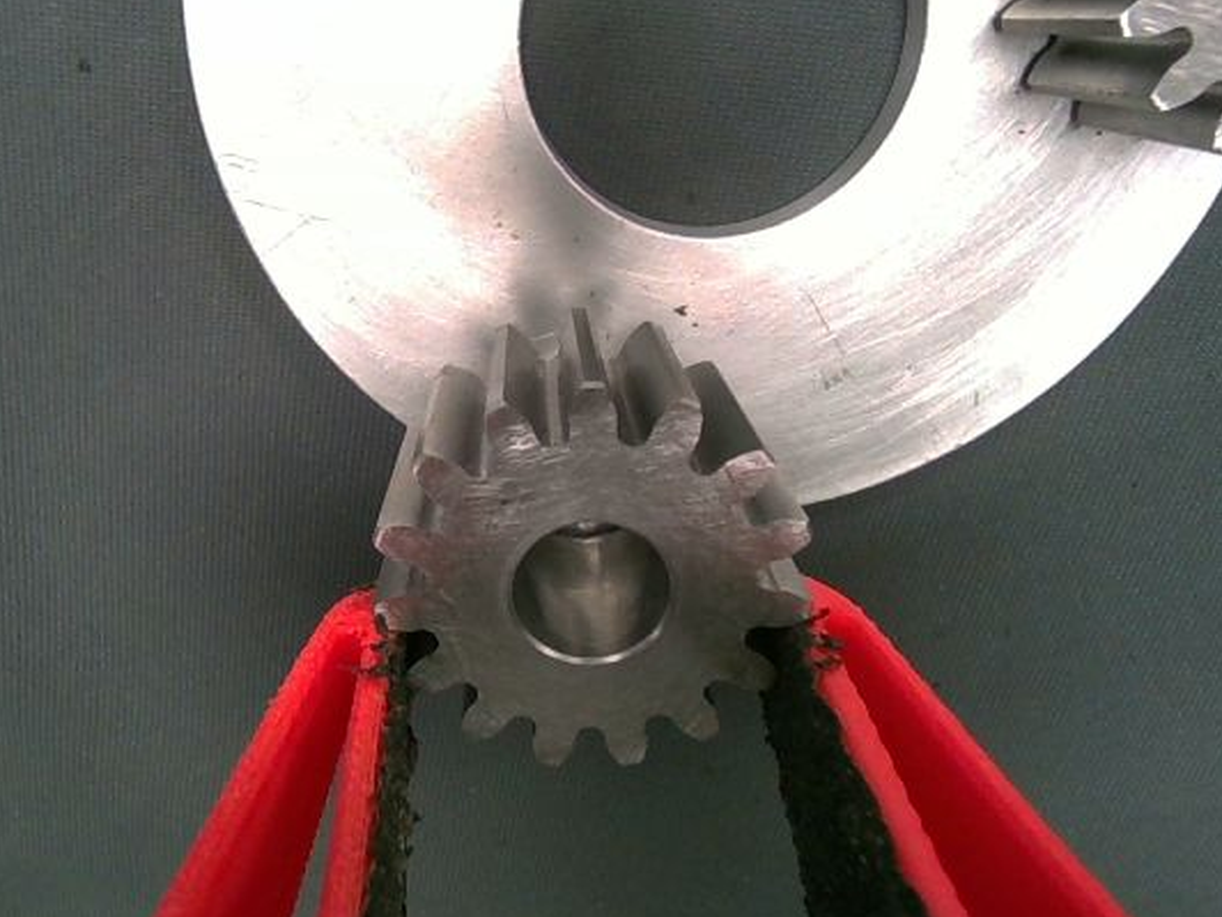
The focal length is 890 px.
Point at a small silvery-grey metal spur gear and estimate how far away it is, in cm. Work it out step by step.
Pixel: (586, 469)
Opposite edges: (435, 635), (756, 442)
Apparent span = √((756 − 435)² + (635 − 442)²) = 375 px
Physical span ≈ 3.4 cm
Distance from the camera = focal length × physical span / apparent span = 890 × 3.4 / 375 = 8.1 cm
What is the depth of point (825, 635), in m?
0.079
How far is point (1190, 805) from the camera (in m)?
0.161
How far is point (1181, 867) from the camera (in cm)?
16.6
